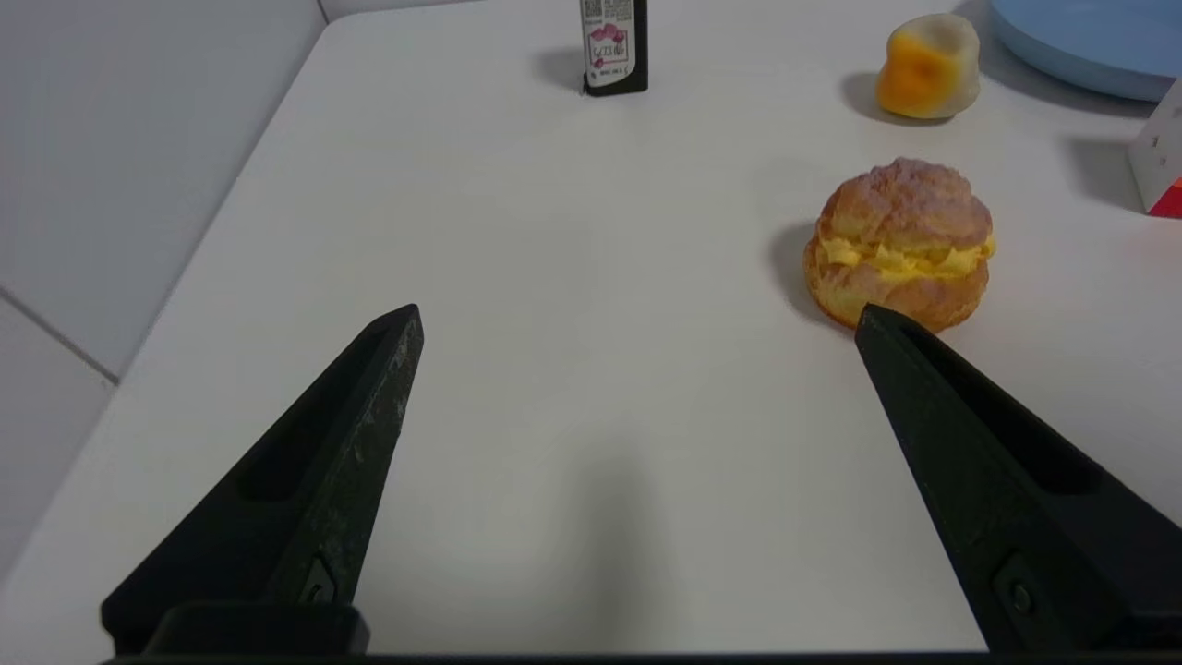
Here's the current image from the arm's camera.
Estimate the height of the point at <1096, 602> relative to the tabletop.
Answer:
approximately 14 cm
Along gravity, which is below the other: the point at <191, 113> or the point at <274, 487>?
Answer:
the point at <191, 113>
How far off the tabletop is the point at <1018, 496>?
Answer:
approximately 14 cm
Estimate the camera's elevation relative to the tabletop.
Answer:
approximately 22 cm
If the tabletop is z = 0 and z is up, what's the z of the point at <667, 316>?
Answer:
approximately 0 cm
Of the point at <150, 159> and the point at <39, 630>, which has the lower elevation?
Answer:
the point at <39, 630>
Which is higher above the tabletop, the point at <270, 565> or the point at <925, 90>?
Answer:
the point at <270, 565>
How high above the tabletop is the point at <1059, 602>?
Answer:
approximately 14 cm
